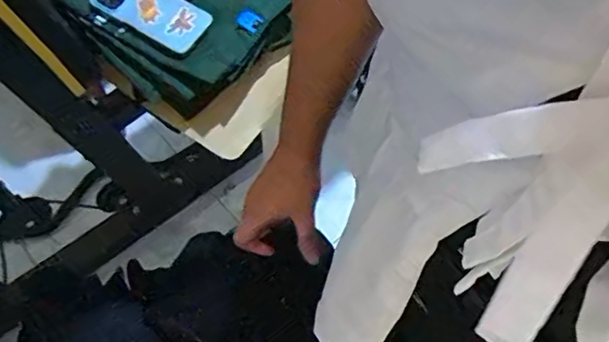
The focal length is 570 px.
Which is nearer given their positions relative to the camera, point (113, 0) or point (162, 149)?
point (113, 0)

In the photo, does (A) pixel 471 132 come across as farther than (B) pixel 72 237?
No

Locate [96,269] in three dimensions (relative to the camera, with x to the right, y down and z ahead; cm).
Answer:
(-45.7, 21.5, 134.3)

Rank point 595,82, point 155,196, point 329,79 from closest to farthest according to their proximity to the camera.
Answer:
1. point 595,82
2. point 329,79
3. point 155,196

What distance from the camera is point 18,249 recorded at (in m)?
1.35

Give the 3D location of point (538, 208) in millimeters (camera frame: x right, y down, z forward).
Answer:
(74, 11, 174)

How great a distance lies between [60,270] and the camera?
1.32 meters

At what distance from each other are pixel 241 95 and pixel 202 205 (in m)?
0.60

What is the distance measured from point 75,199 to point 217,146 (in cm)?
72.7

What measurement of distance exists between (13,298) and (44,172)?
341mm

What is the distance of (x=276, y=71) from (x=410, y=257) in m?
0.65

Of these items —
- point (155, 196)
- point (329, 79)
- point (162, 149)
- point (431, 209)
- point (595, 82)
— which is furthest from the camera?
point (162, 149)

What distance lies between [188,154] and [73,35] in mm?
639

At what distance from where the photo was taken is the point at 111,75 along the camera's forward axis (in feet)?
2.80

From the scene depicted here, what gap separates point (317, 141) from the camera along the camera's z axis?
575 mm

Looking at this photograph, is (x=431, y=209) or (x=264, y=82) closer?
(x=431, y=209)

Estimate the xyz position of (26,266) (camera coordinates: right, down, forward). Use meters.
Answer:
(-0.601, 0.203, 1.330)

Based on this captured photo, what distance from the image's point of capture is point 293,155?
1.909ft

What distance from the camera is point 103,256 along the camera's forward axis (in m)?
1.35

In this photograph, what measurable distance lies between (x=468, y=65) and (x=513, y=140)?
0.098 feet

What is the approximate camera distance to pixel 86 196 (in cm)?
141.2

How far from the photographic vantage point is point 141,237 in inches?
54.09

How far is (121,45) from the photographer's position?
0.83m
